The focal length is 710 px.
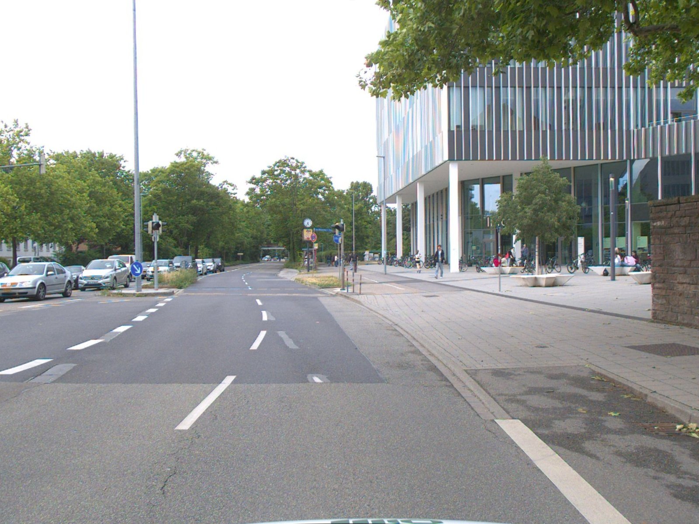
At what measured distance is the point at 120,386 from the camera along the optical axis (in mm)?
8383

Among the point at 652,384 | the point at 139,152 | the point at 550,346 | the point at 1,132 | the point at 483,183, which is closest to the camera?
the point at 652,384

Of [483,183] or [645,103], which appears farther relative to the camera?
[483,183]

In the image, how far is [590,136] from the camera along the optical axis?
178ft

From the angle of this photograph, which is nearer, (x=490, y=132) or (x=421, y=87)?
(x=421, y=87)

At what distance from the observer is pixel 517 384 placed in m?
8.49

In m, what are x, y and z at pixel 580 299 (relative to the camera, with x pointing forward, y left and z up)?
(20.01, -6.56, -1.02)

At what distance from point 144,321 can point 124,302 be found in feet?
25.9

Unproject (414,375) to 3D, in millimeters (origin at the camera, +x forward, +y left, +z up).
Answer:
(9254, -856, -1416)

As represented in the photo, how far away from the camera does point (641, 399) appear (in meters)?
7.63

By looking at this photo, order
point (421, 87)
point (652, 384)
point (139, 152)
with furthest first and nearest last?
point (139, 152), point (421, 87), point (652, 384)

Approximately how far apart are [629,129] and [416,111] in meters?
18.8

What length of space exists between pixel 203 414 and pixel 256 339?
646 cm

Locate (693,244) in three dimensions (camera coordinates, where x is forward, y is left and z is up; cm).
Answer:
(1288, -629, 30)

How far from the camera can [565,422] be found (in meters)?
6.61

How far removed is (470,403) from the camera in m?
7.59

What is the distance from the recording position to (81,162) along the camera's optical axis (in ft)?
246

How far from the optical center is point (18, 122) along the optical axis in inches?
2367

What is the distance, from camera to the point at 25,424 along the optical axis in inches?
252

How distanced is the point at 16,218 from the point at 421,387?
60.2 meters

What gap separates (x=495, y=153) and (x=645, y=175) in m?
11.5

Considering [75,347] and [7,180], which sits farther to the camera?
[7,180]

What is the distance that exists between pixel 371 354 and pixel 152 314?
32.9ft
